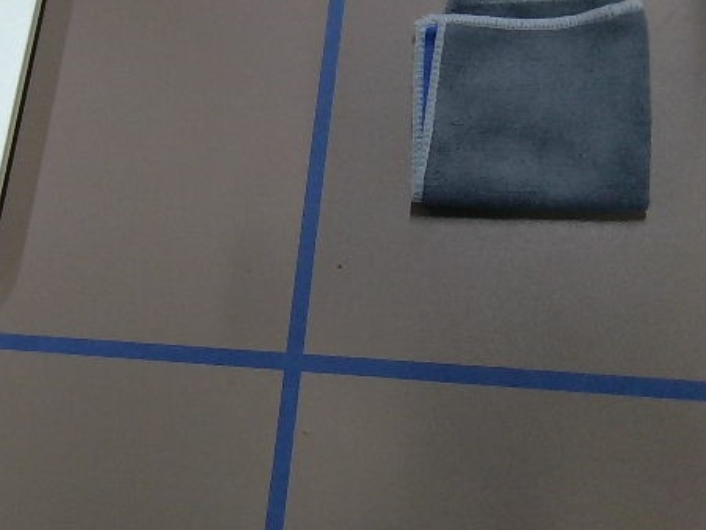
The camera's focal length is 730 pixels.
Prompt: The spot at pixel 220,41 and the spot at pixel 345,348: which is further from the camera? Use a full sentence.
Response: Between the spot at pixel 345,348 and the spot at pixel 220,41, the one that lies farther from the camera is the spot at pixel 220,41.

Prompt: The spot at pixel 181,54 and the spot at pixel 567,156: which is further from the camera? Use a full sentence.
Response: Between the spot at pixel 567,156 and the spot at pixel 181,54, the one that lies farther from the camera is the spot at pixel 181,54.

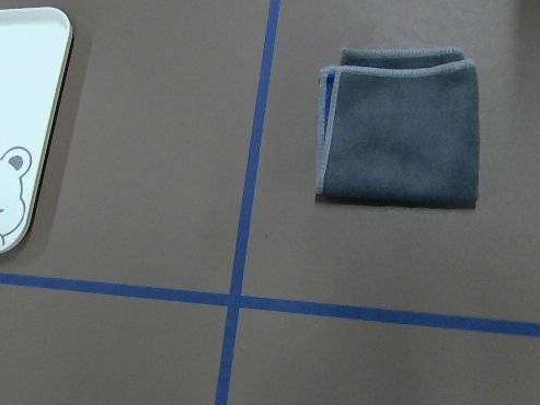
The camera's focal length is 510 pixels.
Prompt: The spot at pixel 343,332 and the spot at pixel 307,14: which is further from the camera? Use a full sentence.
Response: Between the spot at pixel 307,14 and the spot at pixel 343,332, the one that lies farther from the camera is the spot at pixel 307,14.

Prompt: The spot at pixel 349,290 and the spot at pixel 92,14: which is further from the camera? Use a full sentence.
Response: Between the spot at pixel 92,14 and the spot at pixel 349,290, the one that lies farther from the camera is the spot at pixel 92,14.

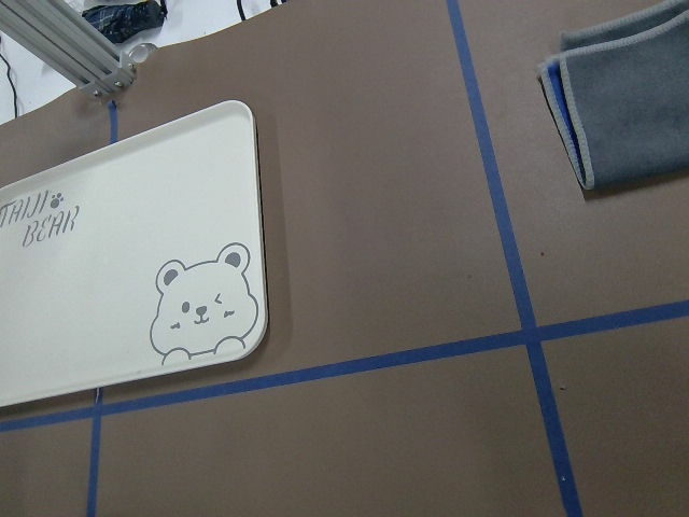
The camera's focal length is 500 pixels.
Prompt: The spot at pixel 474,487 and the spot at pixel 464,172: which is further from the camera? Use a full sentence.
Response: Between the spot at pixel 464,172 and the spot at pixel 474,487, the one that lies farther from the camera is the spot at pixel 464,172.

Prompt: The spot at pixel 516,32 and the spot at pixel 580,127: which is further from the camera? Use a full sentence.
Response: Between the spot at pixel 580,127 and the spot at pixel 516,32, the one that lies farther from the camera is the spot at pixel 516,32.

